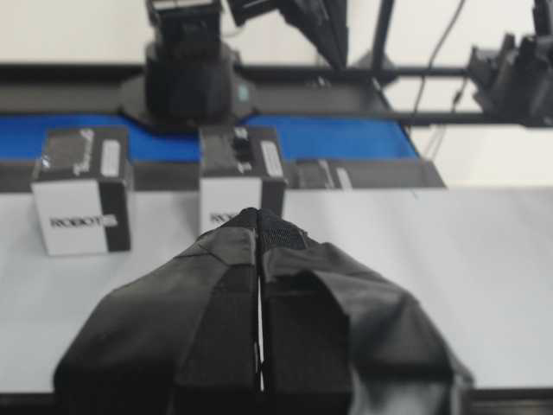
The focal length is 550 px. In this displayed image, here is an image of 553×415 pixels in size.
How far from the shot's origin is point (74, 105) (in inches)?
31.55

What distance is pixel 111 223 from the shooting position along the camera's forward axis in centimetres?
32.1

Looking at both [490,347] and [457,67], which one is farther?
[457,67]

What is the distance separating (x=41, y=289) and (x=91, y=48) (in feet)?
4.177

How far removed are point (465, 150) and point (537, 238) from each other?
1.557m

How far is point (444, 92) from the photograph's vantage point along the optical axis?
5.312 ft

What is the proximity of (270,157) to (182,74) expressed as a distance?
44.6 centimetres

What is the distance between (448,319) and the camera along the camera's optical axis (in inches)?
12.11

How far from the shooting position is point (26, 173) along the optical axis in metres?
0.562

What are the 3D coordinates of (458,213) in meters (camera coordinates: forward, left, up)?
(0.389, -0.136, -0.007)

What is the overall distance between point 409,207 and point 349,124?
17.45 inches

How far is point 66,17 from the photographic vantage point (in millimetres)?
1385

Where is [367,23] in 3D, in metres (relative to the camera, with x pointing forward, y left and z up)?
(1.488, -0.274, 0.488)

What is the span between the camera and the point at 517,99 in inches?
33.36

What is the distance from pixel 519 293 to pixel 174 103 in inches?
21.33

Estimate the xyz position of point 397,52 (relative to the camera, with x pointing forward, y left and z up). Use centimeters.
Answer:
(161.5, -38.4, 44.6)

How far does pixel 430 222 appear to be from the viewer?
1.241 ft

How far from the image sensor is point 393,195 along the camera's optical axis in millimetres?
402

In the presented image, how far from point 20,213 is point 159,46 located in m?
0.443

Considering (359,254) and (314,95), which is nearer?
(359,254)

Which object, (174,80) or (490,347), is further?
(174,80)
